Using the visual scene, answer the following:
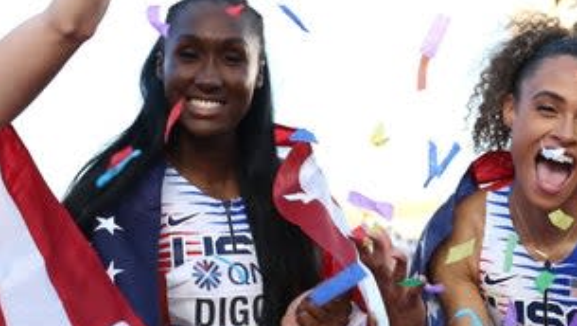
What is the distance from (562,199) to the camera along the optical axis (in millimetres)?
4208

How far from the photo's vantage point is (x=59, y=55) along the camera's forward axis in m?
3.15

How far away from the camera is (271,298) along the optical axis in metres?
3.75

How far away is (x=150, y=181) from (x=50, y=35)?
0.81 meters

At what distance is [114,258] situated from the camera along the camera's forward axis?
3776 millimetres

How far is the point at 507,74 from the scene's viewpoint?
4655 mm

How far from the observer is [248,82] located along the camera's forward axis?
12.7ft

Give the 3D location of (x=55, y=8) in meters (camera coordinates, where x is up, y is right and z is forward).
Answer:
(0.33, -0.50, 3.10)

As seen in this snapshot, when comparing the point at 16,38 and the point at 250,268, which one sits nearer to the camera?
the point at 16,38

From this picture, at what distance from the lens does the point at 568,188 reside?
13.7 feet

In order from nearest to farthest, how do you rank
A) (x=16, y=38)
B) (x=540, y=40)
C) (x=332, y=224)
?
(x=16, y=38) < (x=332, y=224) < (x=540, y=40)

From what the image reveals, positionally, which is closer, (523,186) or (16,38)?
(16,38)

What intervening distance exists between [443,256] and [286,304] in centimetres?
75

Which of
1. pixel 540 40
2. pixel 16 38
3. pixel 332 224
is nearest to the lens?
pixel 16 38

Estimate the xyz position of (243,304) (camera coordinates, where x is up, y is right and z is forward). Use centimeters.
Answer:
(-37, -12, 372)

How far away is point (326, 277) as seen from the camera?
396 centimetres

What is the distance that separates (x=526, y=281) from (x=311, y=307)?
0.91m

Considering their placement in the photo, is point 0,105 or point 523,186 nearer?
point 0,105

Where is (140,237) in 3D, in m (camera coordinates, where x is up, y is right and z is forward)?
(-0.20, -0.39, 3.78)

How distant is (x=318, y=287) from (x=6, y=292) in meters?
0.89

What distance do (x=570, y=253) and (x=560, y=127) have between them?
1.24ft

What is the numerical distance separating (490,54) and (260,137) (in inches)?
45.5

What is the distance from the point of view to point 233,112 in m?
3.84
